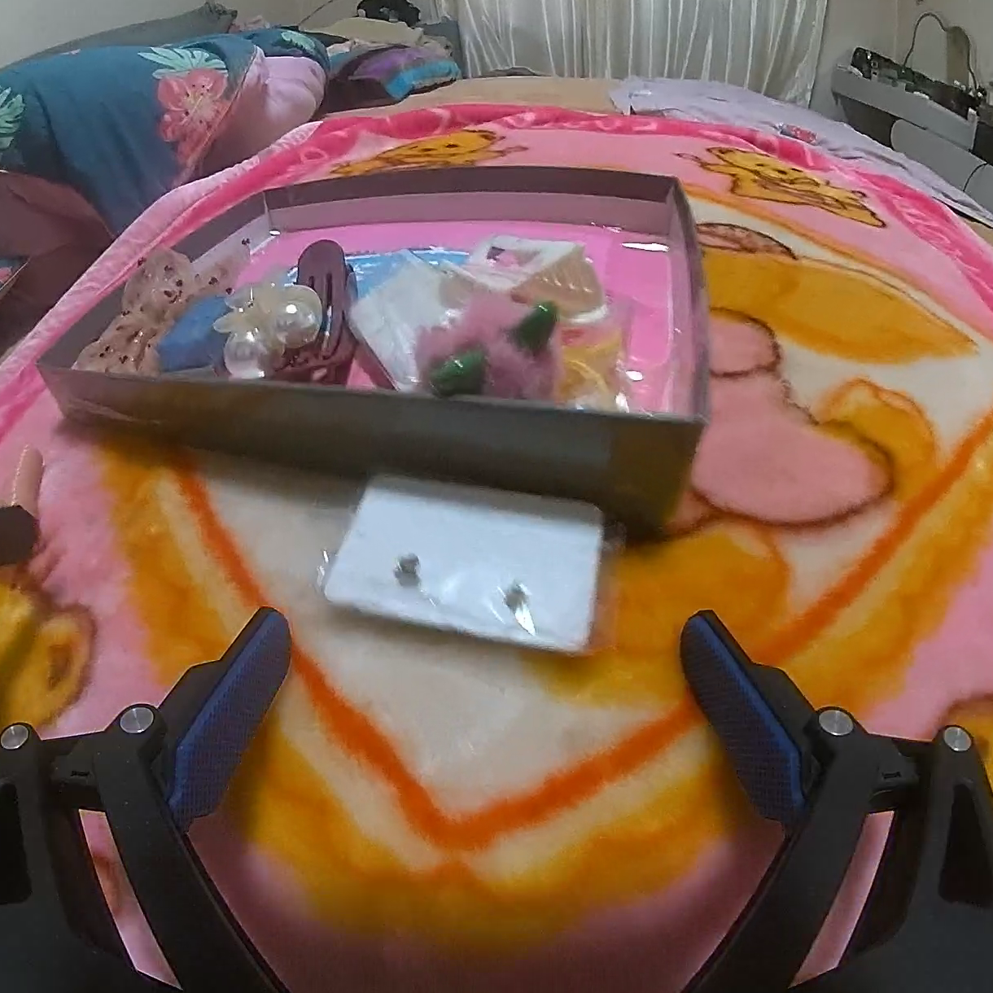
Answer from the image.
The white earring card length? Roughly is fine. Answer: 65 mm or so.
